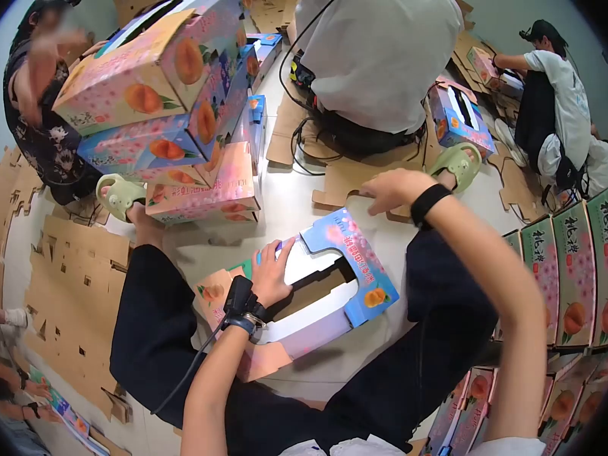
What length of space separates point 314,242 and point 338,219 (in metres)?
0.08

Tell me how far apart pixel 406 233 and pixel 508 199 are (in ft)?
1.97

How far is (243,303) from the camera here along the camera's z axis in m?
0.37

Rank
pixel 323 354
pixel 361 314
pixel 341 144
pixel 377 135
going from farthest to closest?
1. pixel 341 144
2. pixel 377 135
3. pixel 323 354
4. pixel 361 314

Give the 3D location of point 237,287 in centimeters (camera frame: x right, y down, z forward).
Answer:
(-11.1, 10.0, 37.2)

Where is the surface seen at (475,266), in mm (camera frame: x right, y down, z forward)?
(192, 44, 207)

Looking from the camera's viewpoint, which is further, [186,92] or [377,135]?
[377,135]

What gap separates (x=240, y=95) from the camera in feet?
1.53

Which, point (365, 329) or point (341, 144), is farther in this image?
point (341, 144)

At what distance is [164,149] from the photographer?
0.916ft

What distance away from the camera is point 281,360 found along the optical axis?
42.0 centimetres

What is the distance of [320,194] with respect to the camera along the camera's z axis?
62.2 cm

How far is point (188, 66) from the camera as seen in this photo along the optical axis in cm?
20.7

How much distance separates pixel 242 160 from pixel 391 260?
454mm

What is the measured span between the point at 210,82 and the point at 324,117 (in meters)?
0.41

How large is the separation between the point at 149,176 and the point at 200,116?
0.21 meters

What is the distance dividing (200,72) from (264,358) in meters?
0.51

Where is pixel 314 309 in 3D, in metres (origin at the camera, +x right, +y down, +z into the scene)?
(0.022, 0.169, 0.462)

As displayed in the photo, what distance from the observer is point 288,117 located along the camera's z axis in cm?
70.7

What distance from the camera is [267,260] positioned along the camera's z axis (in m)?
0.48

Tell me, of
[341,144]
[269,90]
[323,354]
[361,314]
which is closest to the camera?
[361,314]

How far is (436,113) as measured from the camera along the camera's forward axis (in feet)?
2.50

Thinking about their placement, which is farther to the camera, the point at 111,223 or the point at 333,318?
the point at 111,223
